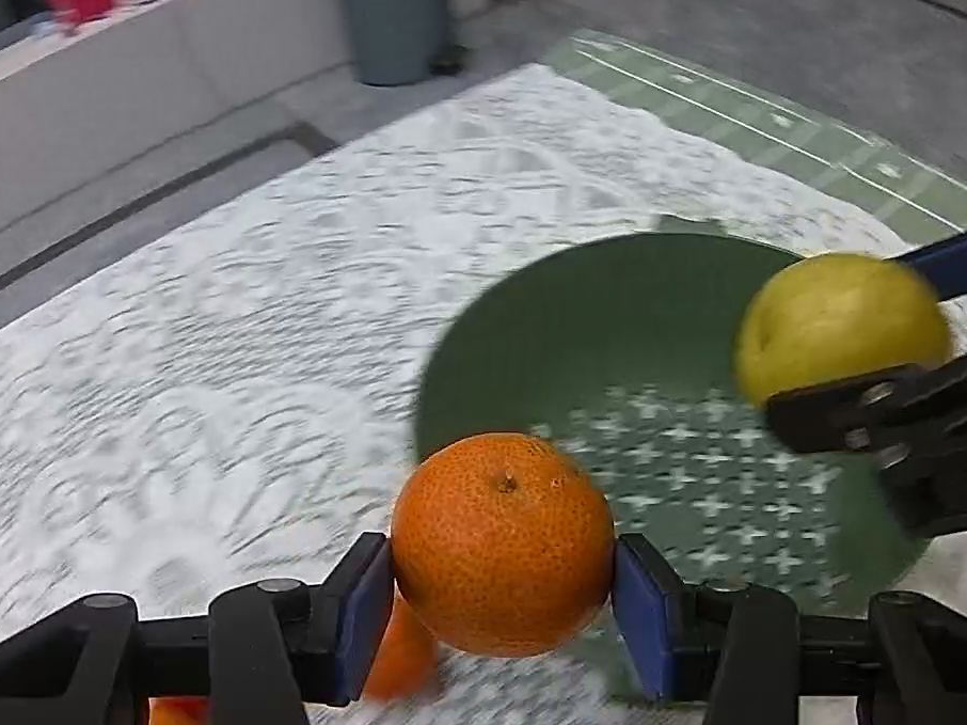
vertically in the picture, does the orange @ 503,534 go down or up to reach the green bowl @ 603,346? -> up
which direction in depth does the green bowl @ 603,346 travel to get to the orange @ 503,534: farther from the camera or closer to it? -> closer
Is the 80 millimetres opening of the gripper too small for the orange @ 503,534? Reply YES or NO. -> NO
